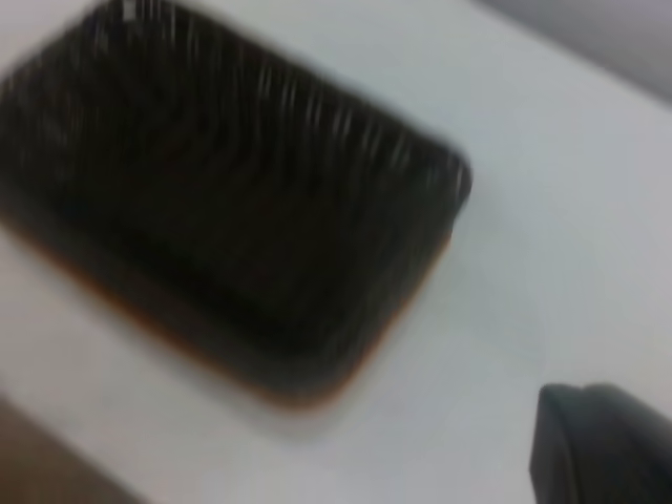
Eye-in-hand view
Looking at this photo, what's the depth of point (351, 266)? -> That's 47.0 centimeters.
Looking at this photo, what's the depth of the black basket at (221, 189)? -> That's 50.0 centimeters.
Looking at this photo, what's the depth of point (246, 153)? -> That's 51.1 centimeters.
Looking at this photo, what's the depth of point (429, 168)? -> That's 48.9 centimeters.
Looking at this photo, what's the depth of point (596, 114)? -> That's 56.1 centimeters.
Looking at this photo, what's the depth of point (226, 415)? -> That's 44.4 centimeters.
